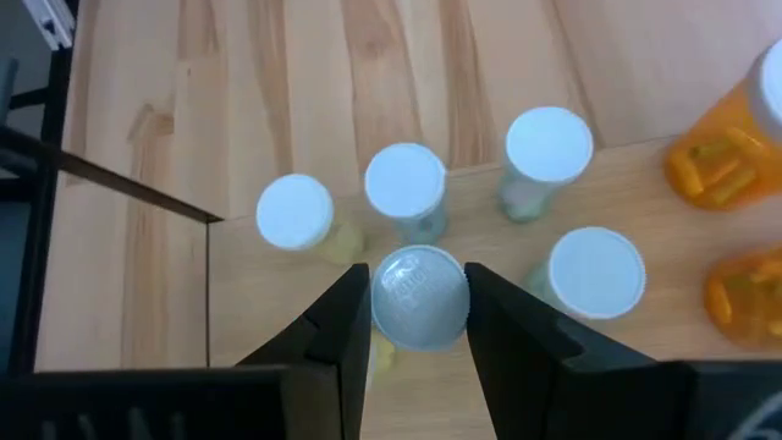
0.93 centimetres wide hole, the yellowish bottle @ (302, 226) pass or not
Yes or no?
no
How far into the scene is the yellowish bottle @ (302, 226), counting from the camera?
13.3 centimetres
